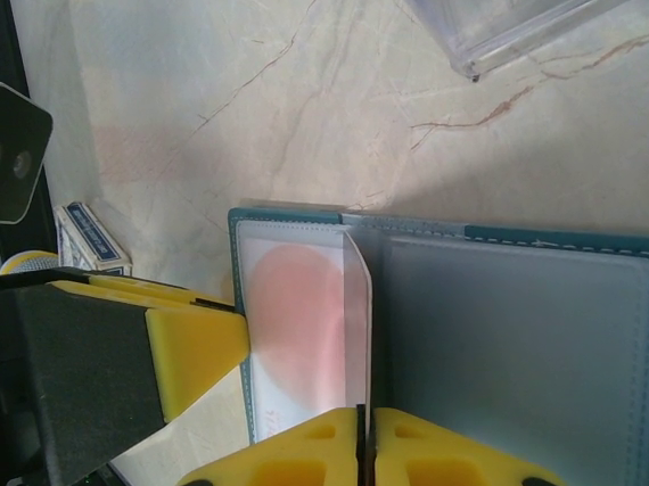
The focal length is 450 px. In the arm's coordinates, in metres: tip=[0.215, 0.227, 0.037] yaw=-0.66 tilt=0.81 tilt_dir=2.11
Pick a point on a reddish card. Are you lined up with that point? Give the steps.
Reddish card: pixel (300, 306)
Spot straight below the gripper: (438, 389)
Offset right in the picture ~ -0.052 m
Offset up in the picture ~ 0.012 m
Picture right, in the arm's axes = (cos(yaw), sin(yaw)) = (cos(-0.66), sin(-0.66)) = (0.790, -0.613)
Picture up, in the arm's axes = (-sin(yaw), cos(yaw)) = (0.613, 0.790)
Move = offset right * picture right + offset up * picture up = -0.052 * (0.790, -0.613) + 0.012 * (0.613, 0.790) = (-0.034, 0.041) m
Goal = tip + move = (0.215, 0.227) + (-0.034, 0.041) = (0.181, 0.268) m
Length of the move = sqrt((-0.034)**2 + 0.041**2) = 0.053 m
Lined up (within 0.02 m)? 0.053 >= 0.02, so no
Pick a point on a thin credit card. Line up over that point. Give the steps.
Thin credit card: pixel (359, 319)
Spot straight below the gripper: (438, 389)
Offset right in the picture ~ -0.025 m
Offset up in the picture ~ 0.013 m
Picture right, in the arm's axes = (cos(yaw), sin(yaw)) = (cos(-0.66), sin(-0.66)) = (0.790, -0.613)
Picture up, in the arm's axes = (-sin(yaw), cos(yaw)) = (0.613, 0.790)
Move = offset right * picture right + offset up * picture up = -0.025 * (0.790, -0.613) + 0.013 * (0.613, 0.790) = (-0.012, 0.026) m
Goal = tip + move = (0.215, 0.227) + (-0.012, 0.026) = (0.203, 0.253) m
Length of the move = sqrt((-0.012)**2 + 0.026**2) = 0.029 m
Lined up before moving (within 0.02 m)? 0.029 >= 0.02, so no
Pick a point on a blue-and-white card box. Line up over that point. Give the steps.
Blue-and-white card box: pixel (91, 240)
Spot straight below the gripper: (438, 389)
Offset right in the picture ~ -0.254 m
Offset up in the picture ~ 0.016 m
Picture right, in the arm's axes = (cos(yaw), sin(yaw)) = (cos(-0.66), sin(-0.66)) = (0.790, -0.613)
Picture up, in the arm's axes = (-sin(yaw), cos(yaw)) = (0.613, 0.790)
Move = offset right * picture right + offset up * picture up = -0.254 * (0.790, -0.613) + 0.016 * (0.613, 0.790) = (-0.191, 0.168) m
Goal = tip + move = (0.215, 0.227) + (-0.191, 0.168) = (0.024, 0.395) m
Length of the move = sqrt((-0.191)**2 + 0.168**2) = 0.254 m
Lined up before moving (within 0.02 m)? 0.254 >= 0.02, so no
